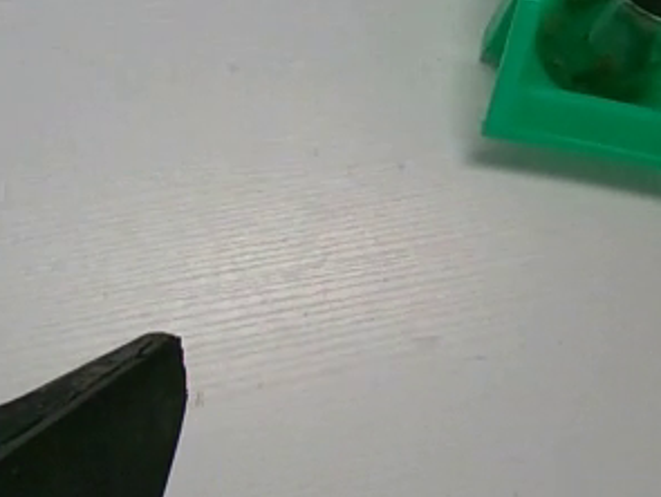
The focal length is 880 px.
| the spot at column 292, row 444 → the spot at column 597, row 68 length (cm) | 22 |
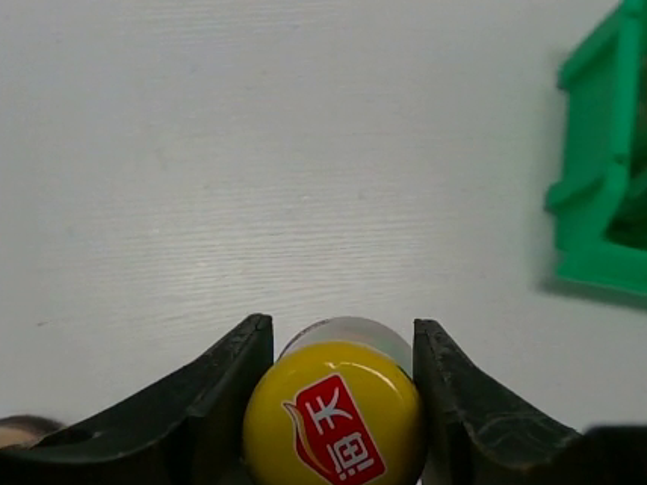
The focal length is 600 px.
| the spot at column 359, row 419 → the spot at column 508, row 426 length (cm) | 2 |
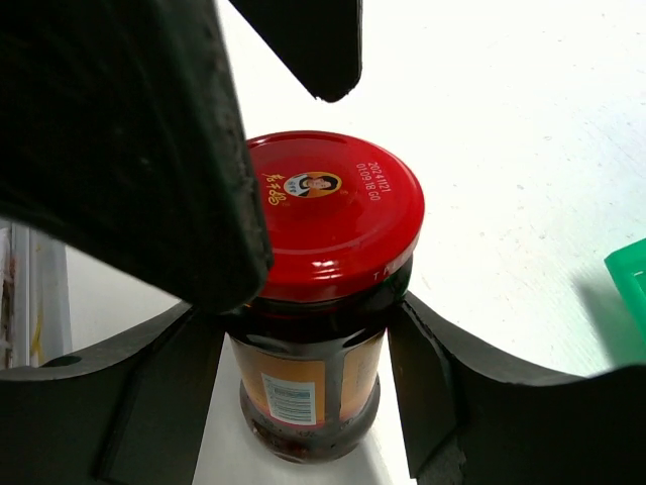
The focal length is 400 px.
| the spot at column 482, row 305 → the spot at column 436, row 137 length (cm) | 14 |
